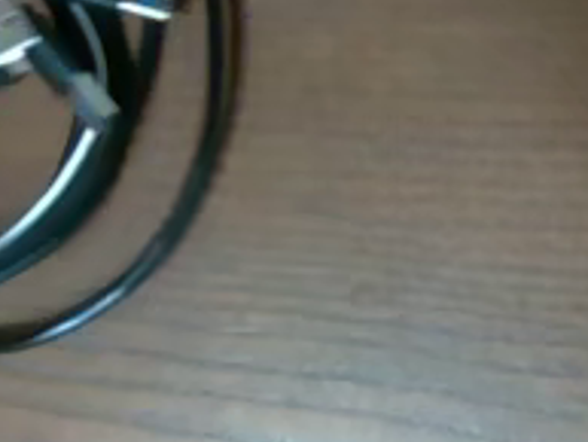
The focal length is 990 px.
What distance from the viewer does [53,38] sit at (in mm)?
273

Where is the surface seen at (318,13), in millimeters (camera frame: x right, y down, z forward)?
(8, -54, 265)

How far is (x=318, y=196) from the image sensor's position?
0.866 feet

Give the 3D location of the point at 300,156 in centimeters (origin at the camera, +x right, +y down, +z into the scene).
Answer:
(0.3, -1.7, 26.6)

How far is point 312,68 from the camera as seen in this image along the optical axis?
26.5 cm

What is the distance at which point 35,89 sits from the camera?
0.287m

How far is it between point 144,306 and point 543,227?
0.107m

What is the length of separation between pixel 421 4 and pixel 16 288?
0.132m

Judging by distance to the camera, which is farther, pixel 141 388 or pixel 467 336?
pixel 141 388

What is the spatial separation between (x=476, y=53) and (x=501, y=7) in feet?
0.043

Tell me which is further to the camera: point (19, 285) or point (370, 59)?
point (19, 285)

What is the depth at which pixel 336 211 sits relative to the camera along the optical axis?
26.2 cm

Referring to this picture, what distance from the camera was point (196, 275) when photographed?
0.273 meters

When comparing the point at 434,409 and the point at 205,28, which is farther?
the point at 205,28

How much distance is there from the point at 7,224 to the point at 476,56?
0.133m

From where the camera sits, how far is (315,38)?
26.5 centimetres

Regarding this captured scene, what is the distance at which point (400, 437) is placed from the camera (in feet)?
0.840

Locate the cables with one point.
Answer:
[196, 62]
